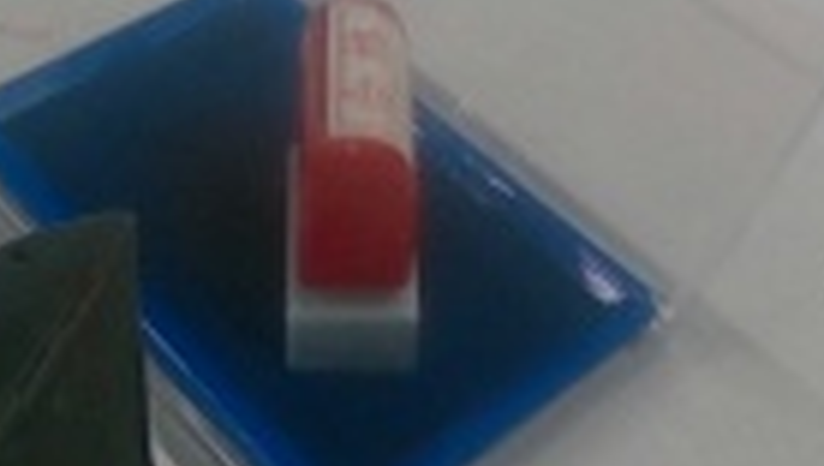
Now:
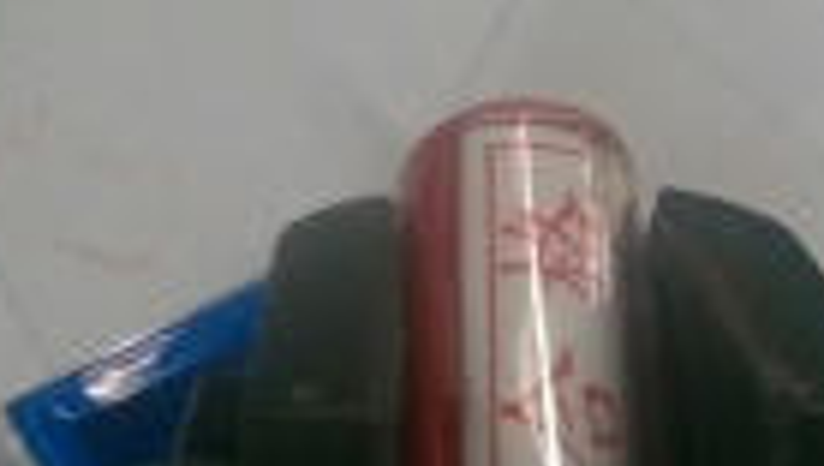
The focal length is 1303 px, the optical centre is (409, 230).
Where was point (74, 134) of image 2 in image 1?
out of view
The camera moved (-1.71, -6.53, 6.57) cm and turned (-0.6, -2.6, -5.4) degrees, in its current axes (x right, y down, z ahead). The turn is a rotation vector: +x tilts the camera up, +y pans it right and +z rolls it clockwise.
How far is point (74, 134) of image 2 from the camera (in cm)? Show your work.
In image 1: out of view, so can't triangulate
Depth by eye ≈ 27.4 cm
